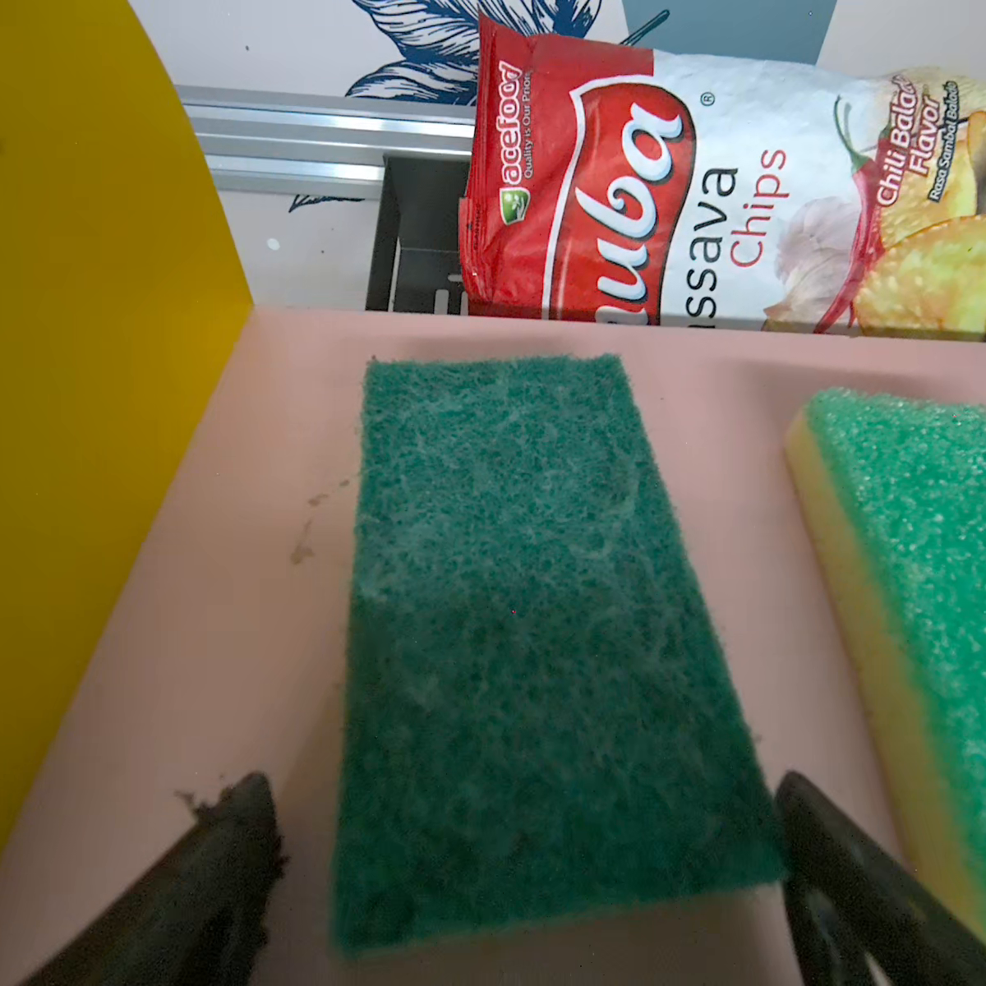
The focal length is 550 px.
**Lateral offset, tool tip to the dark green sponge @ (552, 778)?**
right: 0.006 meters

